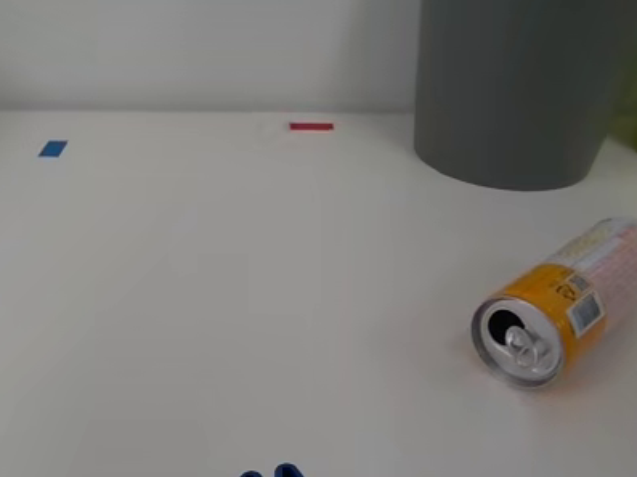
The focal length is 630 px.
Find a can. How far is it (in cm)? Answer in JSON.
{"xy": [557, 305], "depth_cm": 30.8}
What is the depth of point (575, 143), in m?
0.498
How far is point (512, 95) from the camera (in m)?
0.475
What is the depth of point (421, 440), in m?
0.303
